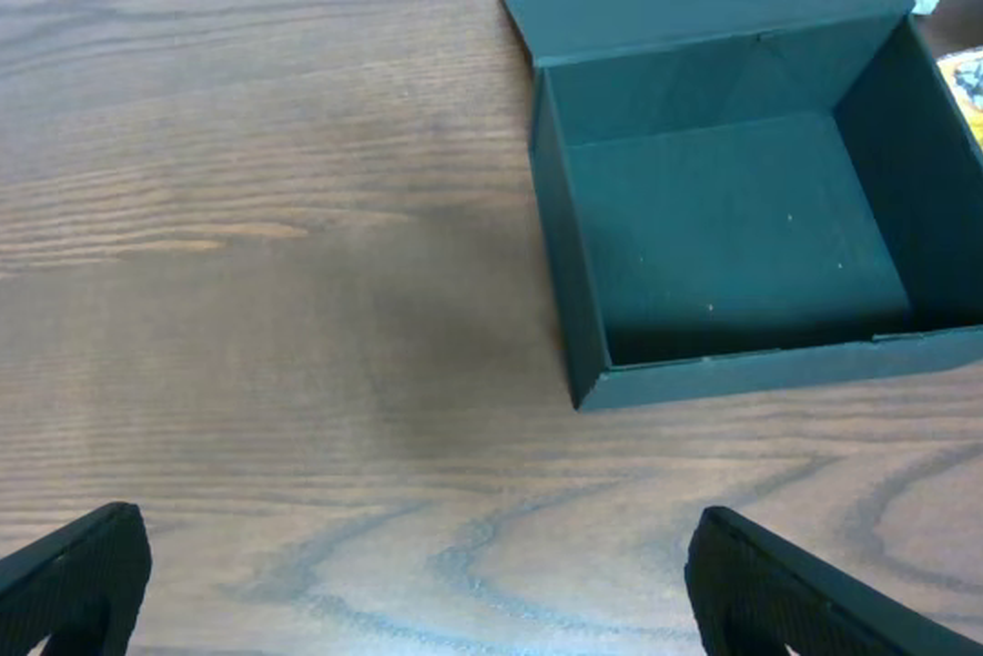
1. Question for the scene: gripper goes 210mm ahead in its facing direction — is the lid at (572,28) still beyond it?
Yes
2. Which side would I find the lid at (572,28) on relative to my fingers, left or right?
Right
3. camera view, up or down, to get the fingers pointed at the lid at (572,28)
Up
